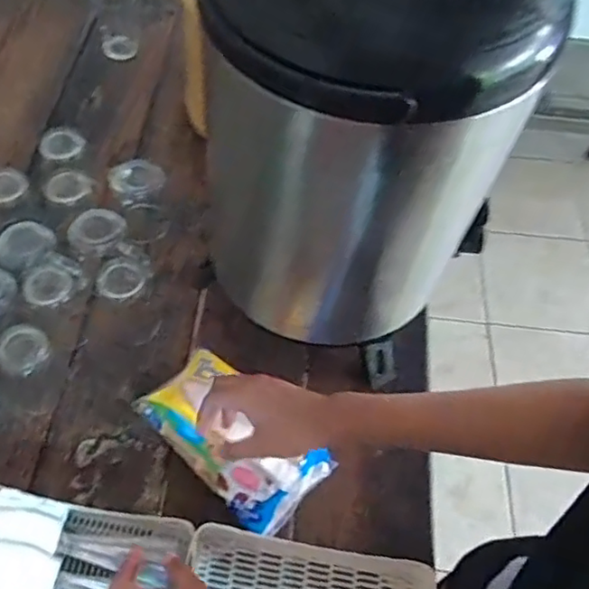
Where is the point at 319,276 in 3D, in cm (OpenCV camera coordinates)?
(2.0, -1.6, 56.2)

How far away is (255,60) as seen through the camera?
36.4 cm

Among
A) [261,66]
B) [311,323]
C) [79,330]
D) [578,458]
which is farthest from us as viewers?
[79,330]

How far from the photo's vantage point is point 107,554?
533mm

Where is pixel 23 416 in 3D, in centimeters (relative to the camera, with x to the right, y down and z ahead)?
(-29.5, 13.3, 61.8)

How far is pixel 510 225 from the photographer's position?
5.808ft

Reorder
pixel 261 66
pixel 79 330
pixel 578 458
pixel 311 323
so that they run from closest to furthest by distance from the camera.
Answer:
pixel 261 66, pixel 578 458, pixel 311 323, pixel 79 330

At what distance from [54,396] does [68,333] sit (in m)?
0.07

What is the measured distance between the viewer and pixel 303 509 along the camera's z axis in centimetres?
59.8

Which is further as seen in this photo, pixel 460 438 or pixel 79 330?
pixel 79 330

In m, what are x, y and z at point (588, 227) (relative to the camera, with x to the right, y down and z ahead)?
(0.812, -0.189, 1.823)

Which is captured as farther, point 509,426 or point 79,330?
point 79,330

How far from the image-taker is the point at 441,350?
4.982 feet

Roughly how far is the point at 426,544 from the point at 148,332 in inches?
14.51

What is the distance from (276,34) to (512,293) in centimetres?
145.4

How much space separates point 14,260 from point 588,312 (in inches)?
59.81

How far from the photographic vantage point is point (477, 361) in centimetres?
153.0

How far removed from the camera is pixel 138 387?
25.99 inches

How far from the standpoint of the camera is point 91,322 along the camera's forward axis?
68.5 centimetres

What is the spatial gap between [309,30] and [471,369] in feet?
4.21

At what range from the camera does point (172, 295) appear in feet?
2.36

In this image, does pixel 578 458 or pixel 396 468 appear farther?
pixel 396 468

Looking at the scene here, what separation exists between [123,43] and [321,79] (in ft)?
2.22
